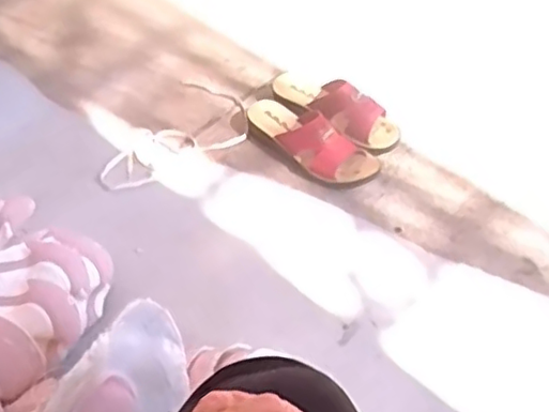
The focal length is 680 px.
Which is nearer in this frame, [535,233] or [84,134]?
[535,233]

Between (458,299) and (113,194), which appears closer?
(458,299)

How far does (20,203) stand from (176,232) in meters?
0.209

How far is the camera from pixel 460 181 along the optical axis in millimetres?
1019

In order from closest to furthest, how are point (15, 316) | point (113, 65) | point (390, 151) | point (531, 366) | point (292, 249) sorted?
point (15, 316)
point (531, 366)
point (292, 249)
point (390, 151)
point (113, 65)

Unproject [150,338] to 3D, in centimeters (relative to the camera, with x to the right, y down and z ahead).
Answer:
(-11.3, 12.1, 62.2)

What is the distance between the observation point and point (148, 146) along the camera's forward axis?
1.042m

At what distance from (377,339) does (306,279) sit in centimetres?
12.3

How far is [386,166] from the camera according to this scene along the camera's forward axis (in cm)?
102.7

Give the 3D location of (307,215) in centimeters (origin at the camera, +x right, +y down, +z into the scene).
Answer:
(4.8, 1.4, 97.1)

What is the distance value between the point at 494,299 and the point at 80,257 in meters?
0.524

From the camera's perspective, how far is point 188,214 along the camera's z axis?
966mm

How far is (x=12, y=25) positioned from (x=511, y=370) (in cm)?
102.6

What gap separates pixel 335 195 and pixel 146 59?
1.425 feet

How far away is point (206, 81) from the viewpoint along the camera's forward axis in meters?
1.158

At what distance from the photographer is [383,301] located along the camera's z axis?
0.874m

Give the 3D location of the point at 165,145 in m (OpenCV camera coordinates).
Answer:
(-0.168, -0.094, 1.047)

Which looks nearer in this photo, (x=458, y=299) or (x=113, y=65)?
(x=458, y=299)

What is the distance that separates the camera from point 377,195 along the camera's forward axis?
100.4 centimetres

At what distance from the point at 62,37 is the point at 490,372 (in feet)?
3.028

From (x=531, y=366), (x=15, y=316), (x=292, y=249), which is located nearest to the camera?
(x=15, y=316)

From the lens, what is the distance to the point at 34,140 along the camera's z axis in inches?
40.76

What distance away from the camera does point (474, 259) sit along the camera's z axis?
3.001 ft
